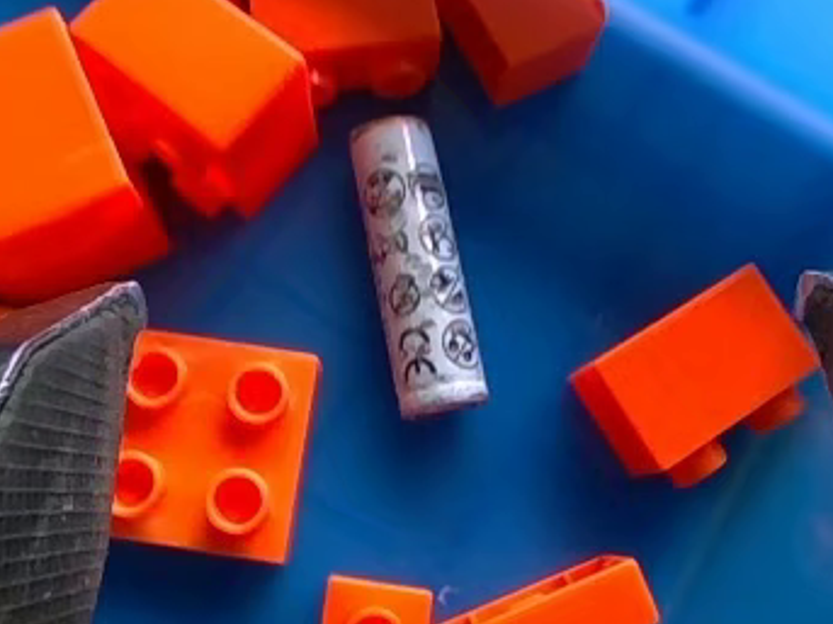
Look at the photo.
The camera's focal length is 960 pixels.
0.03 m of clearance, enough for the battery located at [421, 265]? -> yes
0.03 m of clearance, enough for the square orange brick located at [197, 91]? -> no
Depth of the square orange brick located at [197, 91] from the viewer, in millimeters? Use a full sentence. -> The estimated depth of the square orange brick located at [197, 91] from the camera is 142 mm.
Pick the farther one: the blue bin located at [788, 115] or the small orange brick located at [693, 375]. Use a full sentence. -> Seen from the camera, of the blue bin located at [788, 115] and the small orange brick located at [693, 375] the further one is the blue bin.
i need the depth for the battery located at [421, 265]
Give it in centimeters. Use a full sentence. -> The distance between the lens and the battery located at [421, 265] is 15.0 cm.
